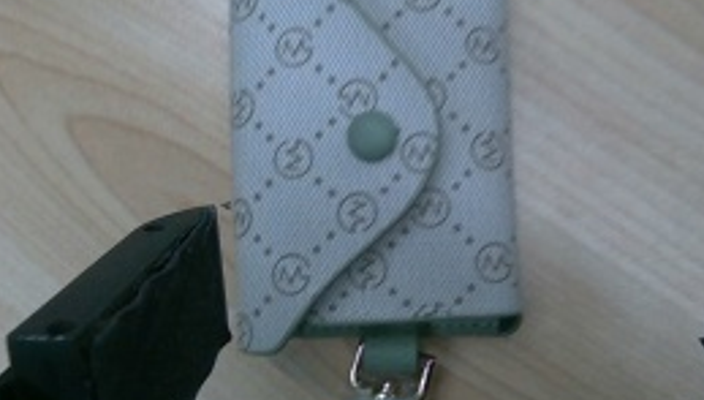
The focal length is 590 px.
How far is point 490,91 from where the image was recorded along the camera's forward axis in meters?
0.13

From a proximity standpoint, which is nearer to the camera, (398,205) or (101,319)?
(101,319)

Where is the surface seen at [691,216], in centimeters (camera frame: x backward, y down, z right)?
(-13.6, 0.4, 8.3)

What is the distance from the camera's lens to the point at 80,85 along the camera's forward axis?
16.3 cm

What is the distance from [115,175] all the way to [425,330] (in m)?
0.09

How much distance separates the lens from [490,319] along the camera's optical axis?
0.443 ft

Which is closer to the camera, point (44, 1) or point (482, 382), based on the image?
point (482, 382)

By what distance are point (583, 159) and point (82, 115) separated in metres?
0.13

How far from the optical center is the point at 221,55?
0.517 ft

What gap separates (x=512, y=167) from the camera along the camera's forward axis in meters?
0.13

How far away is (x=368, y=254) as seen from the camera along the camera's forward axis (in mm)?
126

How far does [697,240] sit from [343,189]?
0.287 ft

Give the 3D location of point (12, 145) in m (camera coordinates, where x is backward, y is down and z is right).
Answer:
(-0.164, -0.014, -0.088)

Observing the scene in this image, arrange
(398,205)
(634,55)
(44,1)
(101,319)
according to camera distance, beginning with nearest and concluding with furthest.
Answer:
(101,319) → (398,205) → (634,55) → (44,1)

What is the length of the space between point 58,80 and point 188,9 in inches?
1.53

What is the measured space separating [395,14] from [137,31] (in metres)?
0.07

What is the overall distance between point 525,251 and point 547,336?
0.069 ft

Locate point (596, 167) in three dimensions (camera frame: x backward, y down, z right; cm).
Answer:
(-14.1, -0.8, 6.1)

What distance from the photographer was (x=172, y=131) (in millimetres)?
158

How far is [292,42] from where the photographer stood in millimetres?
129

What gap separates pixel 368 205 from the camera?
4.81 inches

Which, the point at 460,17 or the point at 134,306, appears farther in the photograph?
the point at 460,17

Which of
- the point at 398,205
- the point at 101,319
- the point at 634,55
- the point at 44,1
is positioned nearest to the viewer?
the point at 101,319
